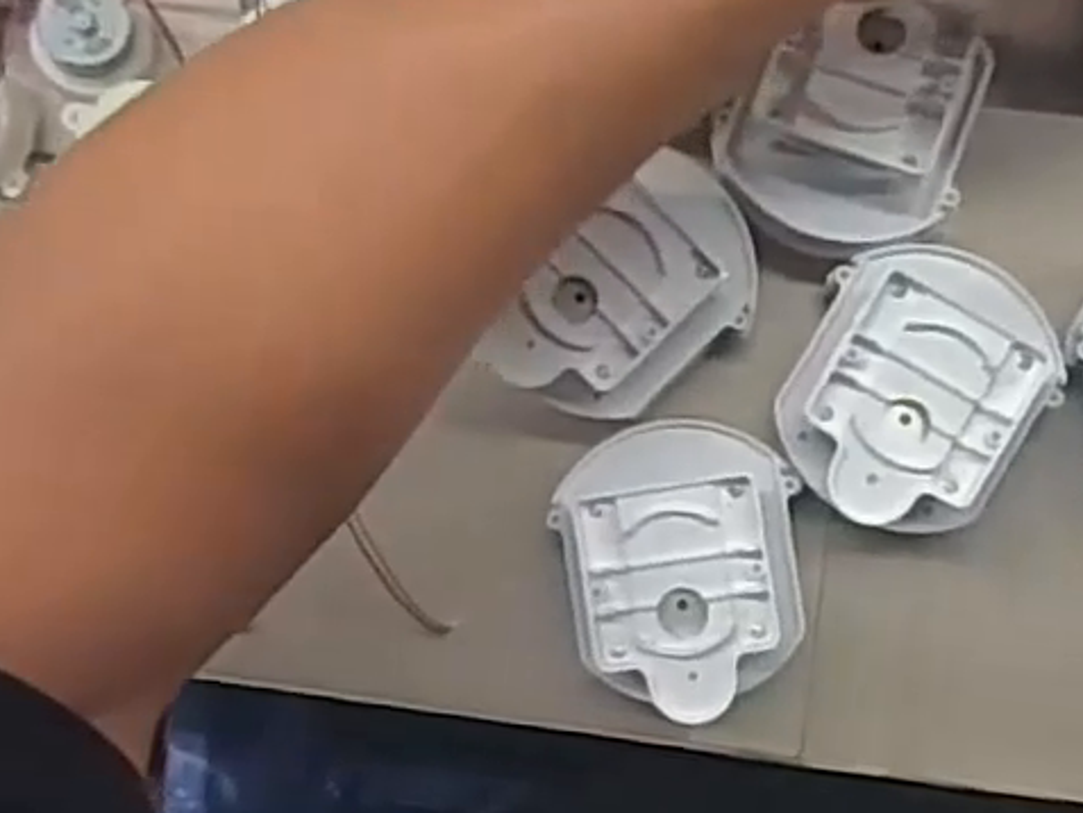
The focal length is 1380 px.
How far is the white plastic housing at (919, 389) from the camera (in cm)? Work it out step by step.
Endpoints: (773, 401), (1062, 401)
Physical span ~ 7.2 cm
Span in pixels = 1062 - 773 = 289 px
Depth = focal length * physical span / span in pixels = 1380 * 7.2 / 289 = 34.4 cm
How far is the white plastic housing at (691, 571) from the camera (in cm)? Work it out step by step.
Endpoints: (676, 419), (676, 723)
Physical span ~ 7.7 cm
Span in pixels = 723 - 419 = 304 px
Depth = focal length * physical span / span in pixels = 1380 * 7.7 / 304 = 35.0 cm
